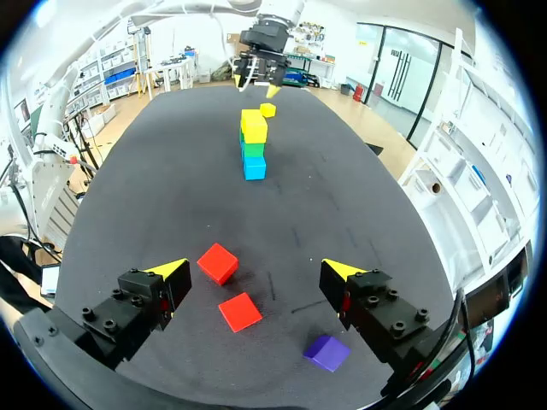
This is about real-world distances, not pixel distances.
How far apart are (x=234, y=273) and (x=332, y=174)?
0.245 m

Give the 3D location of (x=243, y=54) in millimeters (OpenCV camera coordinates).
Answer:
(-46, -358, 338)

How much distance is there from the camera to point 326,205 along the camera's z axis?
10.62 inches

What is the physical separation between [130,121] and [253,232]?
10.042ft

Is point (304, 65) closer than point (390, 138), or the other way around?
point (390, 138)

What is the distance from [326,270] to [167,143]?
383 millimetres

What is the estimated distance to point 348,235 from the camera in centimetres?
23.6

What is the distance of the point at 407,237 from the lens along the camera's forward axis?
240mm

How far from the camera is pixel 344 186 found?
303 mm

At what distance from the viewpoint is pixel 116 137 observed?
1809 millimetres

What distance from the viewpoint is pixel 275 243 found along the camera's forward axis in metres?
0.220

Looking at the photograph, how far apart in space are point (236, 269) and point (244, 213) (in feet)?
0.268

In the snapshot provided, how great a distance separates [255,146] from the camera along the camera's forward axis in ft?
0.859

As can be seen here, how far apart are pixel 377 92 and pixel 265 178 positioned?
4882 millimetres

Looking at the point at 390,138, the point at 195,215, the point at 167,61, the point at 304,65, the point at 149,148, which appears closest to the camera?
the point at 195,215

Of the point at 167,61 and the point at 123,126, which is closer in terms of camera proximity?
the point at 167,61

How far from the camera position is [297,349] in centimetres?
13.6

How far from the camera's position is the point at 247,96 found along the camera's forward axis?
56.2cm

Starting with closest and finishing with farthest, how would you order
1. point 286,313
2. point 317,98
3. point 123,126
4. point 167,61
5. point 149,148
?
point 286,313
point 149,148
point 317,98
point 167,61
point 123,126

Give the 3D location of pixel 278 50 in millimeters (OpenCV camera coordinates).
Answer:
(36, -327, 297)

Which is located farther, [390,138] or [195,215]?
[390,138]

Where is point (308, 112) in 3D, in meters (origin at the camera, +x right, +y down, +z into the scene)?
(0.147, -0.277, 0.516)

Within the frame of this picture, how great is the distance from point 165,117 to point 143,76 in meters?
4.292
